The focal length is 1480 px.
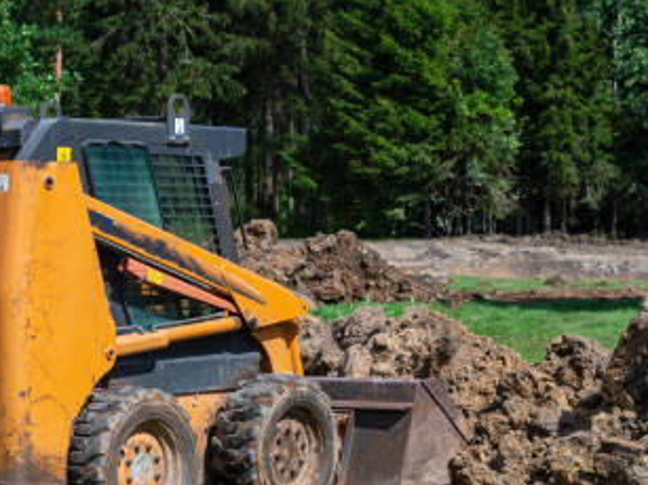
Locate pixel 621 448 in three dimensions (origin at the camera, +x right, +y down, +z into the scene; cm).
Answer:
(205, 141, 1006)

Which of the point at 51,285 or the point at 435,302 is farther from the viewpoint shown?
the point at 435,302

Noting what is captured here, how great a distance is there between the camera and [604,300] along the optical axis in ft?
96.4

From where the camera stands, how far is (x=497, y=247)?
3990 centimetres

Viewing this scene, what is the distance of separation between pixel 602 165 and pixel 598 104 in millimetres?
2653

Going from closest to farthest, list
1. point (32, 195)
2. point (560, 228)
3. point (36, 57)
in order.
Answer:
point (32, 195)
point (36, 57)
point (560, 228)

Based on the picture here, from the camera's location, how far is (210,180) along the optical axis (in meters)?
10.8

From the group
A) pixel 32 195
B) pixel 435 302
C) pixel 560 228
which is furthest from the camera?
pixel 560 228

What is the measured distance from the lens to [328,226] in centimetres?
5208

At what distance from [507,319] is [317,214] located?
100 feet

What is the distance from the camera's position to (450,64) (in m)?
49.8

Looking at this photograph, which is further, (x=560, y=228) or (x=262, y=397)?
(x=560, y=228)

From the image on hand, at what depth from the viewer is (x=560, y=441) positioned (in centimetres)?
1073

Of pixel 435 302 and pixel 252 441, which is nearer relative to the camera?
pixel 252 441

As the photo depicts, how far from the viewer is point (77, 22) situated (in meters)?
50.2

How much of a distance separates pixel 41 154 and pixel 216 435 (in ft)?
7.44

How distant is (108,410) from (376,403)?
2.62 m

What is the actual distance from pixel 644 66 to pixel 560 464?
142ft

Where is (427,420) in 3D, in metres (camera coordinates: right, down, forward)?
(0.78, 1.35, 11.08)

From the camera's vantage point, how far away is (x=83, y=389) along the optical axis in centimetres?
919

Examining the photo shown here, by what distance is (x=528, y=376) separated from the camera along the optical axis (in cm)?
1215

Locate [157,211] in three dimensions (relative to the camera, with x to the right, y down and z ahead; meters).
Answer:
(-1.16, -0.21, 10.30)

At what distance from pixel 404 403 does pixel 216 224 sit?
1938 millimetres
